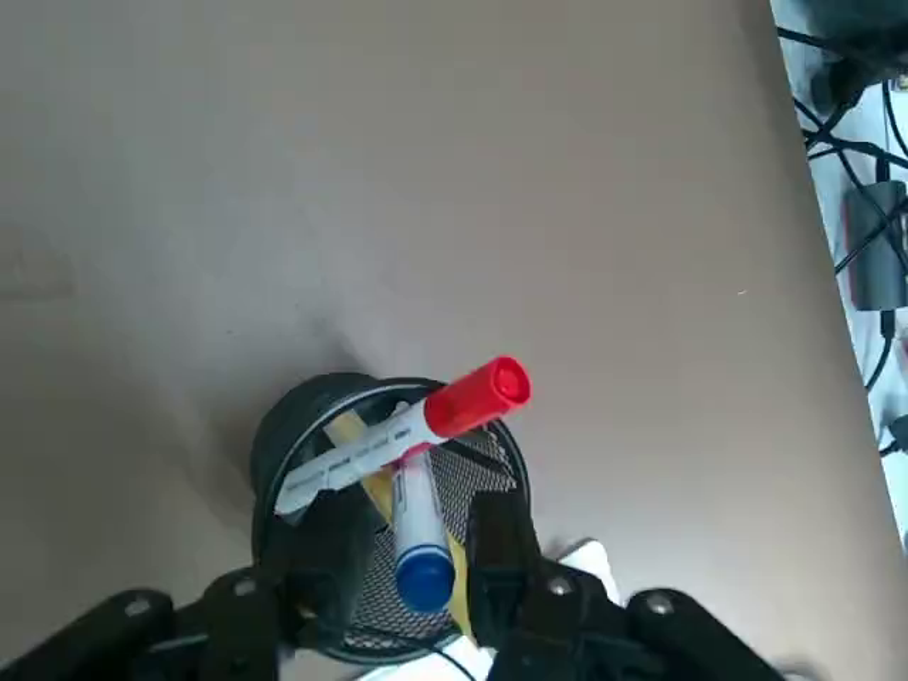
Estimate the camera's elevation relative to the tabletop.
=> 25.8 cm
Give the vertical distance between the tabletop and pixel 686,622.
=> 19.1 cm
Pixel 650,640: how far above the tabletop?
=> 18.9 cm
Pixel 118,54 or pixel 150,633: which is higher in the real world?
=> Pixel 150,633
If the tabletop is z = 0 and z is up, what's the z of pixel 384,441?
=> 8.9 cm
